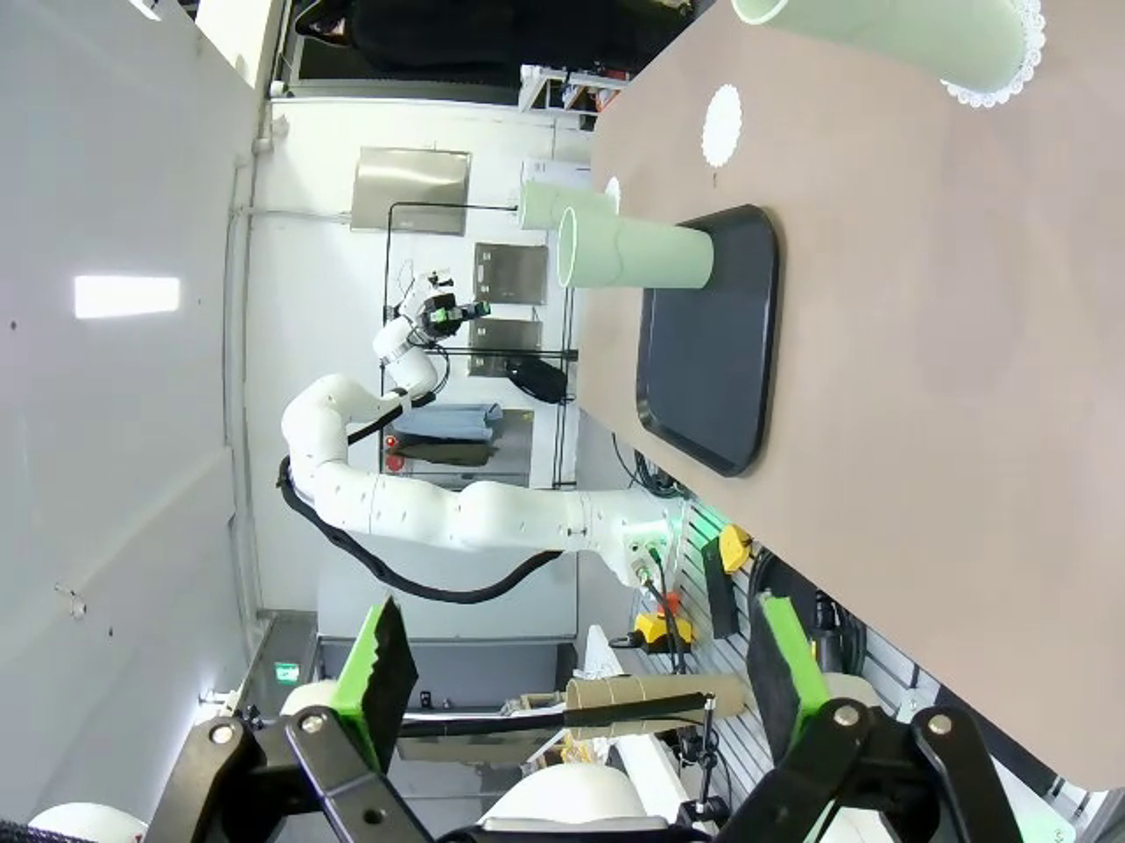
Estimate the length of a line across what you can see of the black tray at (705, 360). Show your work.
Real span ≈ 26.3 cm
Opposite edges: (697, 458), (717, 213)
Apparent span = sqrt((717 - 697)^2 + (458 - 213)^2) = 246 px
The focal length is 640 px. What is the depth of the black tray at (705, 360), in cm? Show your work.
Distance = focal length * real span / apparent span = 640 * 26.3 / 246 = 68.4 cm
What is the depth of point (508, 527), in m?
1.047
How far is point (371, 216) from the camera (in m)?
4.061
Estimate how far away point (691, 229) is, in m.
0.694
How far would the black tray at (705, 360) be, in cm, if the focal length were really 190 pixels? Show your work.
Distance = focal length * real span / apparent span = 190 * 26.3 / 246 = 20.3 cm
